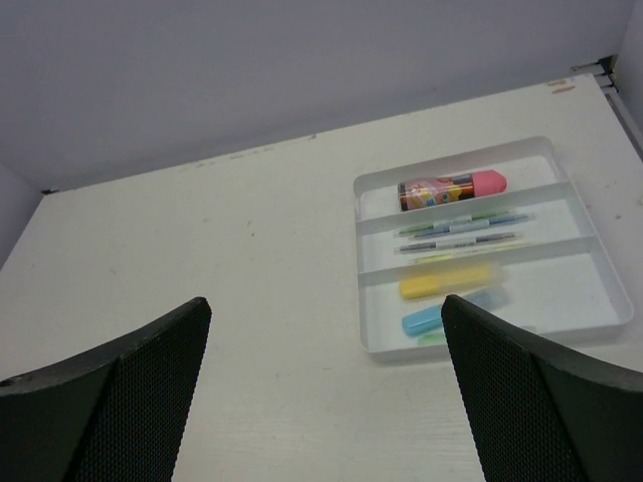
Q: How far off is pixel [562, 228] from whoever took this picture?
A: 46.6 centimeters
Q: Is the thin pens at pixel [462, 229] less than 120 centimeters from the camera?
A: yep
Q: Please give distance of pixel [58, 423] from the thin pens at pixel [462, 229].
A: 49.2 centimeters
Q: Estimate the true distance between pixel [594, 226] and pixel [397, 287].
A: 23.0 centimeters
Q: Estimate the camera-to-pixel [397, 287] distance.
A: 49.1 centimeters
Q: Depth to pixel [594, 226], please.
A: 43.5 centimeters
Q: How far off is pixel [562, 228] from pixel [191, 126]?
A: 63.2 centimeters
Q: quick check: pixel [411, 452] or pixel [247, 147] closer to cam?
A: pixel [411, 452]
